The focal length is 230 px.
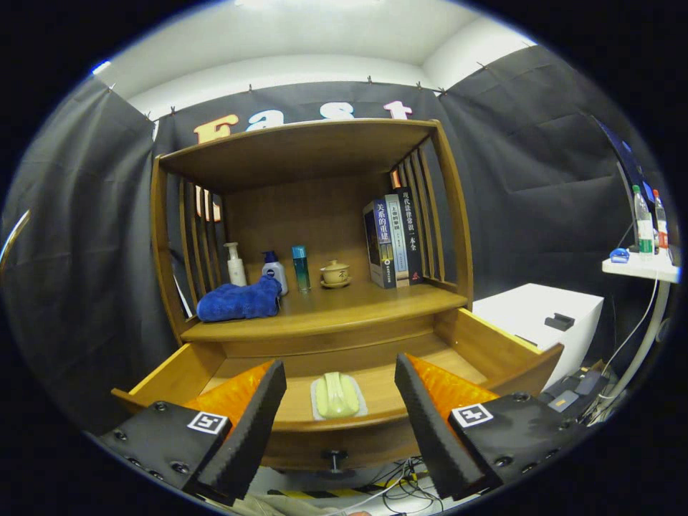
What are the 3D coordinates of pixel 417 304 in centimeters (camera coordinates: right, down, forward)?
(13.5, 9.8, 40.9)

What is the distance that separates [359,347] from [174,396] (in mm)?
393

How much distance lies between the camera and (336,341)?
1.573 ft

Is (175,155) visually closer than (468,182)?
Yes

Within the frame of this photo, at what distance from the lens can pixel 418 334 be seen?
49.4 centimetres

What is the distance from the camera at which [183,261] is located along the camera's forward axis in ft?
3.440

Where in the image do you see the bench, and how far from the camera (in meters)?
(360, 304), 0.465 meters

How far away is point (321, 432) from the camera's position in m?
0.170

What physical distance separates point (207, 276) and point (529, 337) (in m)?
0.788

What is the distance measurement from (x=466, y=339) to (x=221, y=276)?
24.54 inches

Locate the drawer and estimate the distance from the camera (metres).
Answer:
(375, 390), 0.316 metres

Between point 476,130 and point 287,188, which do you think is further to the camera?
point 476,130

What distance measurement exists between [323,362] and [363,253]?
1.362 feet

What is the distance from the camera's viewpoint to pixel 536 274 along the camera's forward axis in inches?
36.57

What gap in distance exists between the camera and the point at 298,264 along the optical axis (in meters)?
0.641

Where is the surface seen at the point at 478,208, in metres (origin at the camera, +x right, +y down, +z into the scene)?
(0.791, -0.344, 1.196)

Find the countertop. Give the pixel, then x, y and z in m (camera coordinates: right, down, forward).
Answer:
[332, 308], at (-0.024, 0.117, 0.465)

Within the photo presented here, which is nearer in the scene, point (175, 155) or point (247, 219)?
point (175, 155)

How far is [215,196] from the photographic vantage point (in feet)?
2.101

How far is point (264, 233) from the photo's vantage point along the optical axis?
2.293 ft

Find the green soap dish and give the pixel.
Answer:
(337, 395)
